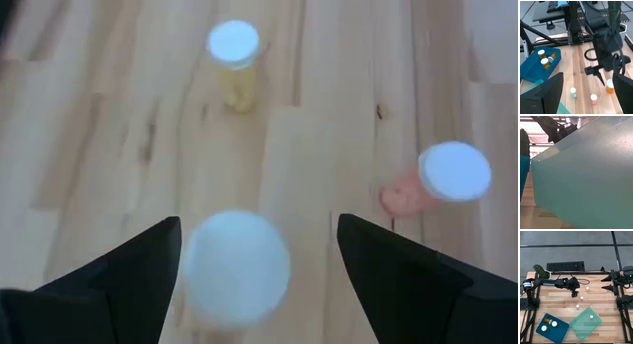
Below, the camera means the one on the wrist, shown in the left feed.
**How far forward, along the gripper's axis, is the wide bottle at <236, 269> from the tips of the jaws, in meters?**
0.009 m in the pointing direction.

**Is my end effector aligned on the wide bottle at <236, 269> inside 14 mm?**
no

